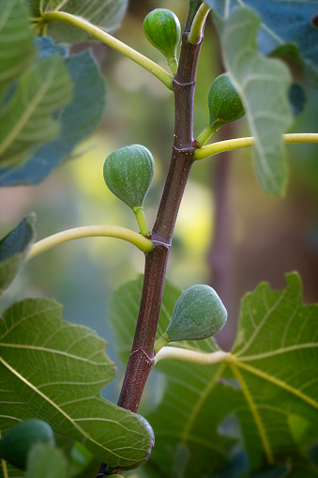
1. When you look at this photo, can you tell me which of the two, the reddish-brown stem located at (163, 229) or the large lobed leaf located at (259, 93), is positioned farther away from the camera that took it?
the reddish-brown stem
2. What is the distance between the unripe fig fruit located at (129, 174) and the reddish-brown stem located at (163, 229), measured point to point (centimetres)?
about 3.5 centimetres
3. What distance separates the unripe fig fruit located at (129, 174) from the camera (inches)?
about 18.8 inches
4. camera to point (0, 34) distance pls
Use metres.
about 0.403 metres
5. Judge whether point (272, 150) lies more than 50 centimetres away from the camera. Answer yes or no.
no
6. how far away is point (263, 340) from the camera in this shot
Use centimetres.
about 60.2 centimetres
